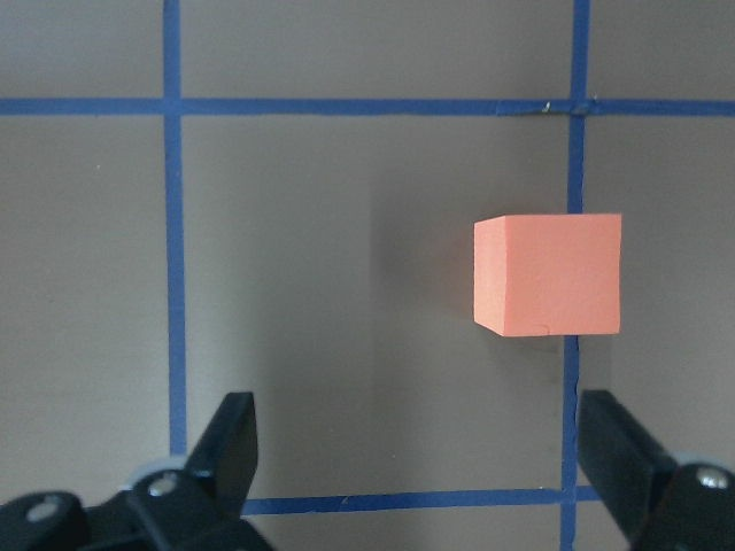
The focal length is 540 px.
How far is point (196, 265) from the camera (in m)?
0.321
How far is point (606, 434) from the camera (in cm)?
12.6
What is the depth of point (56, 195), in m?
0.315
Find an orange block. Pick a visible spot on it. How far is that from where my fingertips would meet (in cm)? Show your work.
Where the fingertips would meet: at (415, 404), depth ≈ 15.9 cm
Orange block: at (547, 269), depth ≈ 26.8 cm
Ahead = object depth - fingertip depth = 26.8 - 15.9 = 10.9 cm
Right of the fingertips ≈ 7.3 cm
Down from the fingertips ≈ -4.1 cm
Distance = √(ahead² + right² + down²) = √(10.9² + 7.3² + (-4.1)²) = 13.7 cm
